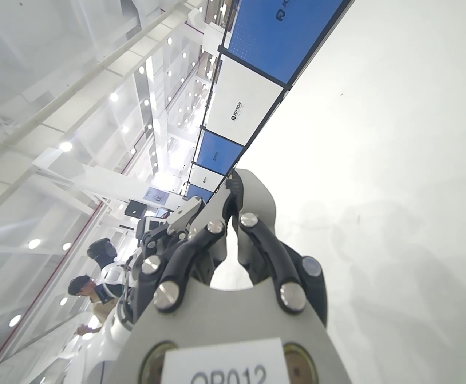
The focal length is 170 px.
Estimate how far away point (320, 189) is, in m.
0.194
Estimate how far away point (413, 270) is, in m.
0.095
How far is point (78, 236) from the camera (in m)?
4.840
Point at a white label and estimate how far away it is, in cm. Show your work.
Position in the image: (257, 362)
Edges: (164, 361), (284, 361)
Size in the image = 284 - 164 = 120 px
Real size ≈ 3.3 cm
Depth = focal length · real size / size in the image = 170 · 3.3 / 120 = 4.7 cm
